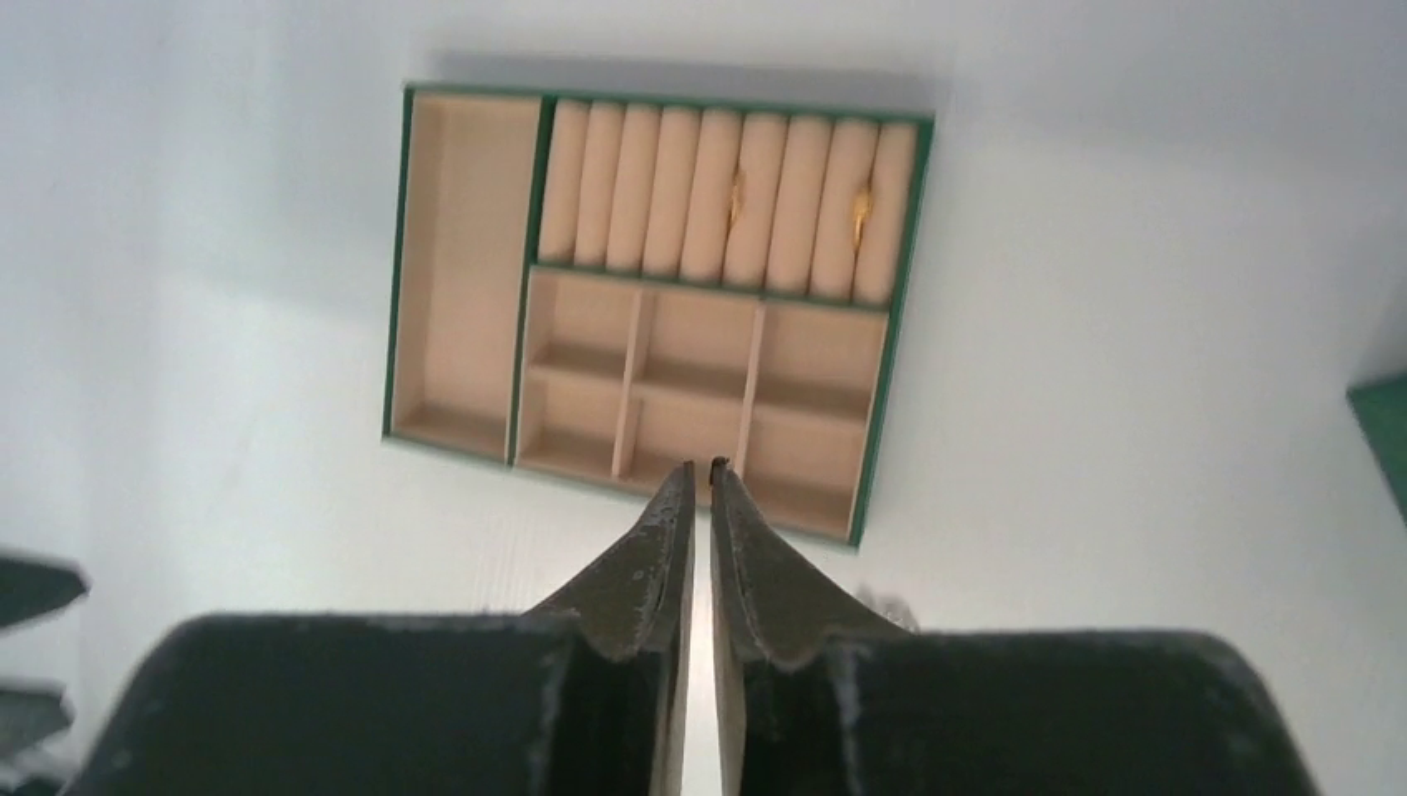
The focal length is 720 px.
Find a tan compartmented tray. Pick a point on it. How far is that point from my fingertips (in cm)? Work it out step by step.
Where the fingertips would meet: at (701, 479), depth ≈ 14.9 cm
Tan compartmented tray: at (652, 252), depth ≈ 27.6 cm
Forward = object depth − fingertip depth = 27.6 − 14.9 = 12.7 cm
Right of the fingertips ≈ -2.0 cm
Down from the fingertips ≈ -7.3 cm
Total distance = √(forward² + right² + down²) = √(12.7² + (-2.0)² + (-7.3)²) = 14.8 cm
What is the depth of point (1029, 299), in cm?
25.6
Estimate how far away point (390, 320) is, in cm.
31.4
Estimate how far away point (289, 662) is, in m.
0.032
